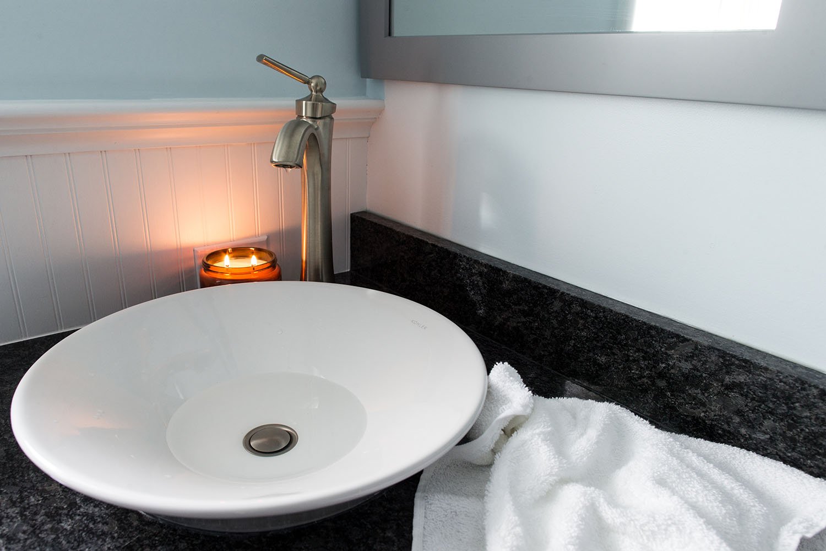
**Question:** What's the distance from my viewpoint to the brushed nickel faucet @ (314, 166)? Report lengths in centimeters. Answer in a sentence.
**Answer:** The camera sees the brushed nickel faucet @ (314, 166) at a depth of 96.2 centimeters.

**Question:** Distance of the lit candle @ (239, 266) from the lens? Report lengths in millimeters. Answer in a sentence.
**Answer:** Looking through the camera, the lit candle @ (239, 266) is about 1029 millimeters away.

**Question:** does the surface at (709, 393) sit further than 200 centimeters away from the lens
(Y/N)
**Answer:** N.

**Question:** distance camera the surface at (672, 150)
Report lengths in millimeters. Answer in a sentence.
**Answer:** The z-distance from the camera to the surface at (672, 150) is 819 millimeters.

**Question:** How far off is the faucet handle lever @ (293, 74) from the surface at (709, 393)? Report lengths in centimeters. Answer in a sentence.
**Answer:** distance from the surface at (709, 393) to the faucet handle lever @ (293, 74) is roughly 54.8 centimeters

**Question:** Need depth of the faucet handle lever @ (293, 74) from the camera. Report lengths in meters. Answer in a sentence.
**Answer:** Measured from the camera, the faucet handle lever @ (293, 74) is 0.925 meters away.

